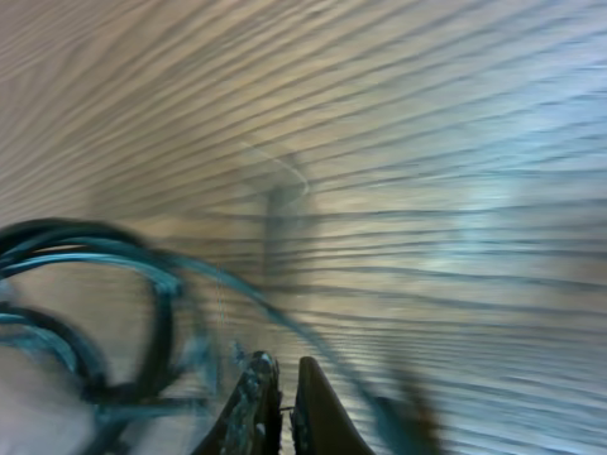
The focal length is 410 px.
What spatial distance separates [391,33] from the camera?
0.16 m

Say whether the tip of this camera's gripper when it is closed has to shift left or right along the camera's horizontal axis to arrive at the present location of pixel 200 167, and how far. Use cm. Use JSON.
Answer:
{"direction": "left", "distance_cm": 5.0}

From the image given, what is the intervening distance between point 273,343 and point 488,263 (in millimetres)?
98

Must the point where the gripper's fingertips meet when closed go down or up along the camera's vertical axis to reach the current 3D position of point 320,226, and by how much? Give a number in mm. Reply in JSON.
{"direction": "up", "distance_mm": 35}

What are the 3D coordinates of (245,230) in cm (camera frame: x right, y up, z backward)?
(-2.7, -0.2, -19.4)

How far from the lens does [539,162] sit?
13.3cm

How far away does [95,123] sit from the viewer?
25.5 cm

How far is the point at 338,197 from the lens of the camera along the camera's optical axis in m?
0.17

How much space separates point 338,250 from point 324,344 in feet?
0.13

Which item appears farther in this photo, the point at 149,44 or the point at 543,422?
the point at 149,44

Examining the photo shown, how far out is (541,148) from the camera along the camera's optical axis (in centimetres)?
13.2

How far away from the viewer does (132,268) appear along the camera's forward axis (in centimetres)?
23.8

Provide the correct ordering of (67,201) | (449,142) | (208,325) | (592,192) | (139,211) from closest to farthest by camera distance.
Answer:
(592,192)
(449,142)
(208,325)
(139,211)
(67,201)

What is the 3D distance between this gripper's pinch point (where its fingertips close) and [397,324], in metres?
0.07

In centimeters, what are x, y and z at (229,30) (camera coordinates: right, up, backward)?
(-3.6, 9.6, -19.8)

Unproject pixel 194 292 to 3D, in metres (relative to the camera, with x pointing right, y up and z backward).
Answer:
(-0.057, -0.034, -0.213)

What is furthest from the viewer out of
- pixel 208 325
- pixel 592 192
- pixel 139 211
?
pixel 139 211

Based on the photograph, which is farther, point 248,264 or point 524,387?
point 248,264

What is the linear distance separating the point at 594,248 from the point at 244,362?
0.15 meters

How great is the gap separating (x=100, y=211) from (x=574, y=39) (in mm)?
251

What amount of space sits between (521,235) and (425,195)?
3.4 centimetres

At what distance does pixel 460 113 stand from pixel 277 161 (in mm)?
79

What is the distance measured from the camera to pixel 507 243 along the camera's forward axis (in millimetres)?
138

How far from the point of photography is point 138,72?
233mm

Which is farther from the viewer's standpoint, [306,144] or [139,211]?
[139,211]

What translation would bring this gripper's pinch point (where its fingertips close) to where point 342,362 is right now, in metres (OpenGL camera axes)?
(0.018, -0.021, -0.075)

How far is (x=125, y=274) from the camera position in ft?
0.79
